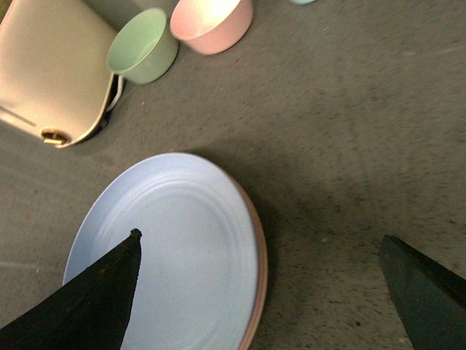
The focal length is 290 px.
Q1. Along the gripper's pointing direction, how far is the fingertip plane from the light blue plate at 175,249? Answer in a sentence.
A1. The forward distance from the fingertips along the tool axis to the light blue plate at 175,249 is 13.1 cm.

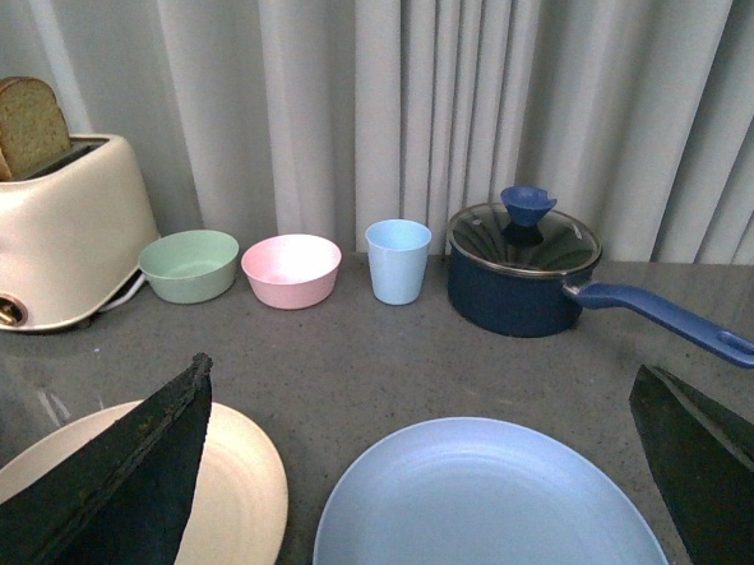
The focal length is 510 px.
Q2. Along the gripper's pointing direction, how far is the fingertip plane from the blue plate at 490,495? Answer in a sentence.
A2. The forward distance from the fingertips along the tool axis to the blue plate at 490,495 is 16.7 cm.

